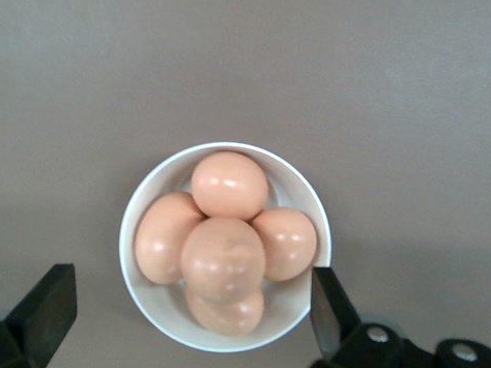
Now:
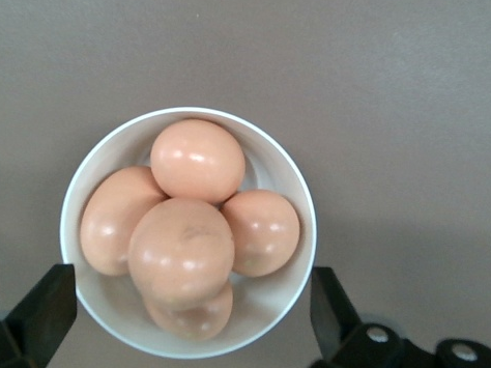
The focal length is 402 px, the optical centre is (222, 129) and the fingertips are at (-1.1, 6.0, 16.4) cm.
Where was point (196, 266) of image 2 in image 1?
[238, 270]
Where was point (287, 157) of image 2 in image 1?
[302, 178]
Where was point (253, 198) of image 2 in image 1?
[276, 214]
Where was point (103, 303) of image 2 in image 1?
[155, 308]
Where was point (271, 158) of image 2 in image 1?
[289, 180]
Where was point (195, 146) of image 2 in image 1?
[227, 174]
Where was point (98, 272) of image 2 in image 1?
[151, 281]
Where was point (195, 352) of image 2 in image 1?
[234, 347]
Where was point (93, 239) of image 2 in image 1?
[147, 255]
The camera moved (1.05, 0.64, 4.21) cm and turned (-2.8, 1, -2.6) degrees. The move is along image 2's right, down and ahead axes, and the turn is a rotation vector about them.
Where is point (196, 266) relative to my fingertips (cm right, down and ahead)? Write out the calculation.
Match in image 1: (238, 270)
Lens distortion: small
Corrected for the turn = (238, 270) rotated by (2.8, -1, 2.6) degrees = (225, 249)
Parallax in x = 225 − 196 = 29 px
Pixels from centre = 225 − 222 = 3 px
Depth = (focal length × move right − pixels from centre × move ahead) ÷ parallax = (402 × 1.05 − 3 × 4.21) ÷ 29 = (422.1 − 12.63) ÷ 29 = 409.47 ÷ 29 = 14.1 cm
Right of the camera = (x − centre x) × depth ÷ focal length = (196 − 222) × 14.1 ÷ 402 = -0.9 cm
Down from the camera = (y − centre y) × depth ÷ focal length = (266 − 129) × 14.1 ÷ 402 = 4.8 cm
From the fingertips = (right, down, depth) − fingertips = (-0.9, 4.8, 14.1) − (-1.1, 6.0, 16.4) = (0.2, -1.2, -2.3) cm
Between the fingers? maybe
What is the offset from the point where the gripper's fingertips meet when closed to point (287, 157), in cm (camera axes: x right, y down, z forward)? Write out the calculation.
Match in image 1: (302, 178)
Lens distortion: small
Corrected for the turn = (302, 178) rotated by (2.8, -1, 2.6) degrees = (293, 161)
Parallax in x = 293 − 287 = 6 px, too small to triangulate
Depth by eye ≈ 18.2 cm
Right of the camera = (x − centre x) × depth ÷ focal length = (287 − 222) × 18.2 ÷ 402 = 2.9 cm
Down from the camera = (y − centre y) × depth ÷ focal length = (157 − 129) × 18.2 ÷ 402 = 1.3 cm
From the fingertips = (right, down, depth) − fingertips = (2.9, 1.3, 18.2) − (-1.1, 6.0, 16.4) = (4.0, -4.7, 1.8) cm
Between the fingers? no
